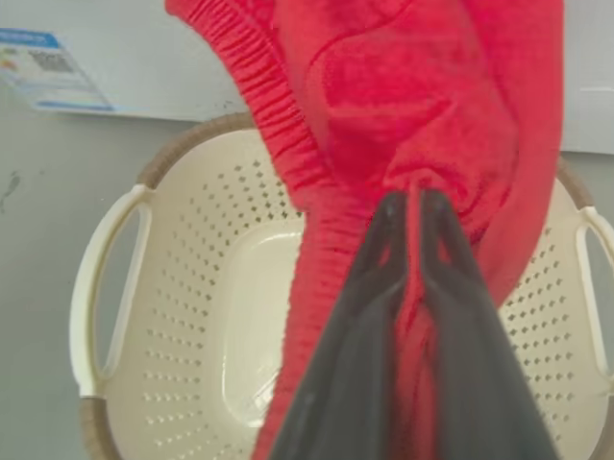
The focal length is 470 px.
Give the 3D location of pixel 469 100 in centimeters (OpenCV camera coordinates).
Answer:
(4.4, -3.6, 12.4)

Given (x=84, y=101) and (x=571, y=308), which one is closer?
(x=571, y=308)

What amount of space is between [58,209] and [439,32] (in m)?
0.456

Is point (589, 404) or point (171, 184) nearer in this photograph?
point (589, 404)

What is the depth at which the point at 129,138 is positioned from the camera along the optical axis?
514 mm

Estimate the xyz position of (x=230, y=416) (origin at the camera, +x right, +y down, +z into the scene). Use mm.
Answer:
(-57, 146, 416)

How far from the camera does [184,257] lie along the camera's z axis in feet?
1.264

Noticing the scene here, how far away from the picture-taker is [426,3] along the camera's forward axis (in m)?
0.131

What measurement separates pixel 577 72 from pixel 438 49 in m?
0.262

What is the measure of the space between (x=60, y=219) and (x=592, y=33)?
482mm

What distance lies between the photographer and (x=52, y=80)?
0.447m

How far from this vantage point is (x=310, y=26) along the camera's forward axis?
0.138 m

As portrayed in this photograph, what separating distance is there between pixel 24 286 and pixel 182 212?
0.201m

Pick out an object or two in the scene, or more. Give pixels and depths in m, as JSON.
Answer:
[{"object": "basket", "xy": [196, 296], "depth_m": 0.411}, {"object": "garment", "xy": [407, 35], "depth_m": 0.131}]

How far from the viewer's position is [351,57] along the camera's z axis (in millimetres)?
133

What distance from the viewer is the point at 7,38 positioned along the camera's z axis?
39.7cm

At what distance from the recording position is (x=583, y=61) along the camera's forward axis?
311 mm
